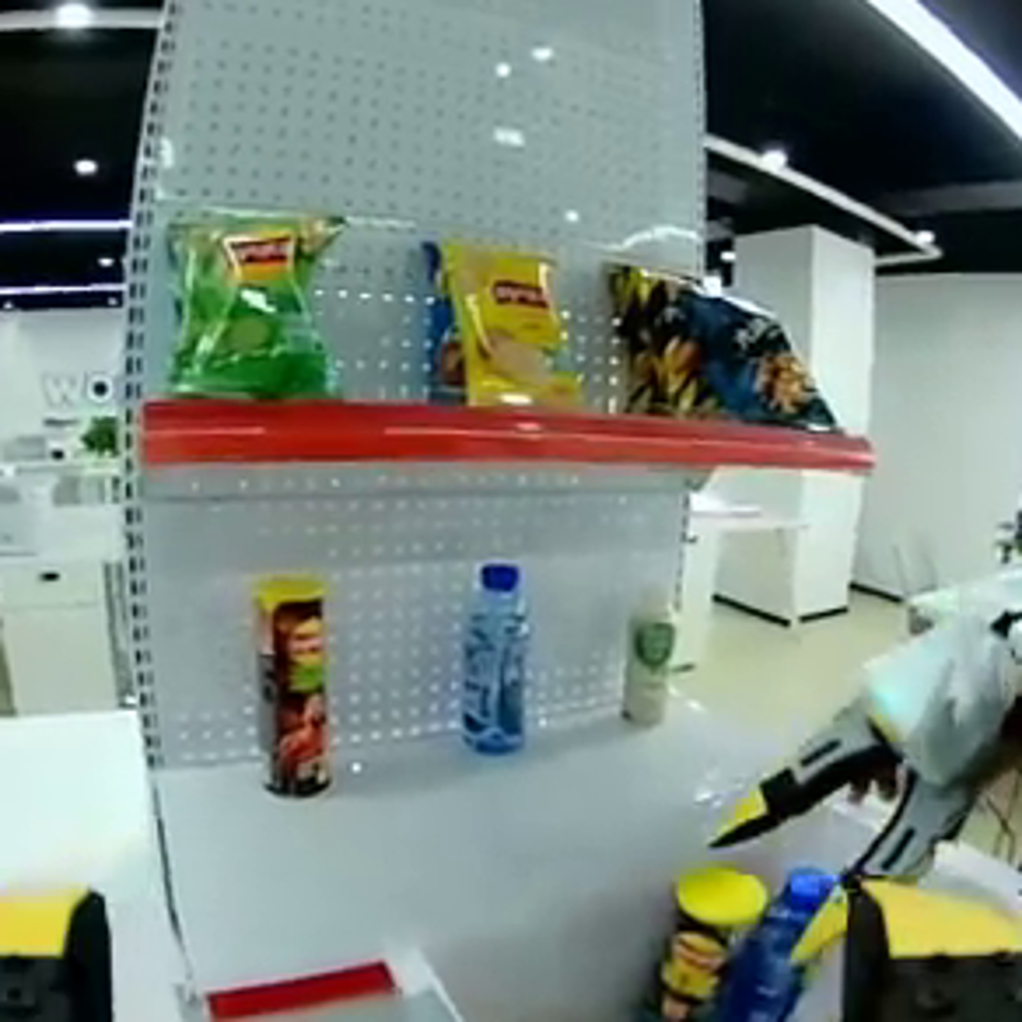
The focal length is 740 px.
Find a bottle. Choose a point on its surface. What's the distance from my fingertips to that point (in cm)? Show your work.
Where the fingertips would meet: pixel (464, 831), depth ~ 12.4 cm
Bottle: pixel (498, 635), depth ~ 77.8 cm
Ahead = object depth - fingertip depth = 77.8 - 12.4 = 65.4 cm
Right of the fingertips ~ 2.4 cm
Down from the fingertips ~ 4.3 cm
Distance = sqrt(ahead**2 + right**2 + down**2) = sqrt(65.4**2 + 2.4**2 + 4.3**2) = 65.6 cm
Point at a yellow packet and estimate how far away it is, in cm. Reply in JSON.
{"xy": [498, 348], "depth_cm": 65.8}
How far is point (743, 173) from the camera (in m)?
3.853
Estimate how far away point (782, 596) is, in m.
4.330
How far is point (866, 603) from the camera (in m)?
4.925
